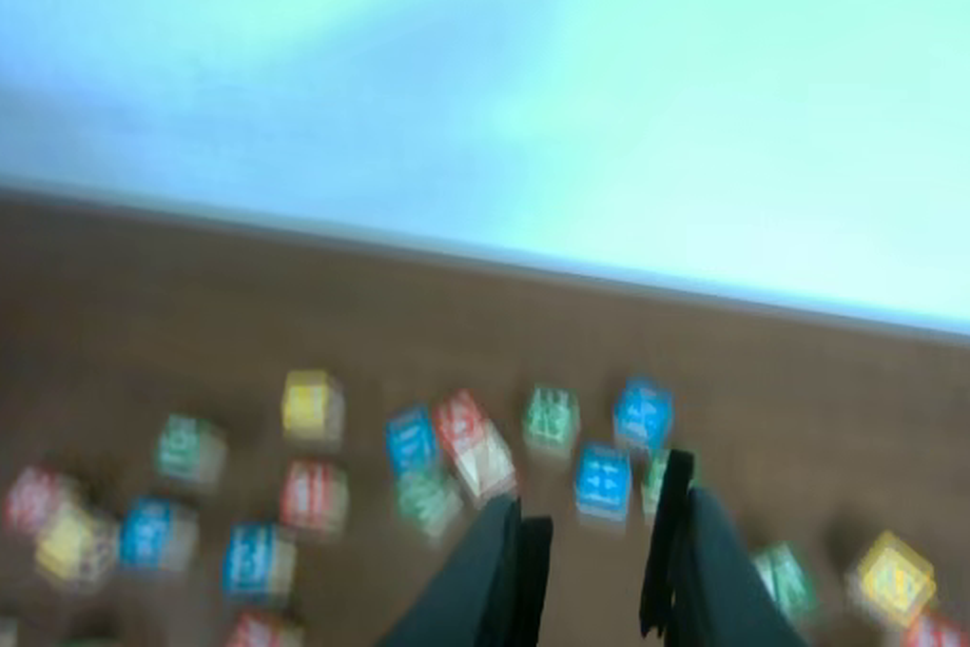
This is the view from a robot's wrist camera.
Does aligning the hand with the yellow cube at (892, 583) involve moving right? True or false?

true

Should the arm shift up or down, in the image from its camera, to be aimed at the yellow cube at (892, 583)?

down

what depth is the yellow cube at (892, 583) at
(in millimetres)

341

